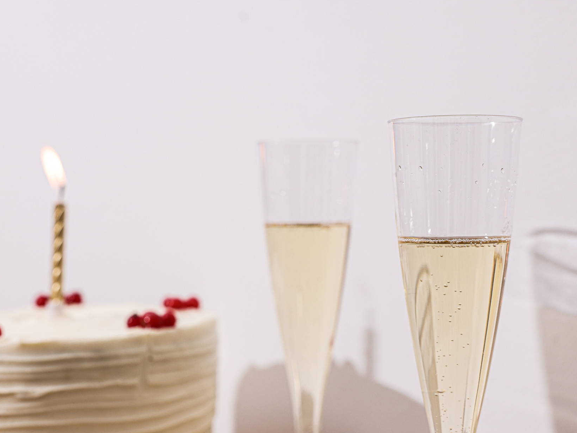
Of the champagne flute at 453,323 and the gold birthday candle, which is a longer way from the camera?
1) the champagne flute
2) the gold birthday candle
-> 2)
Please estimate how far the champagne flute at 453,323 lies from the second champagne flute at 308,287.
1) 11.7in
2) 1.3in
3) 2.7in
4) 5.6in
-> 4)
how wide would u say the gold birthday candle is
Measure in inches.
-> 0.3in
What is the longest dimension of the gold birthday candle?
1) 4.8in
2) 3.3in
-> 2)
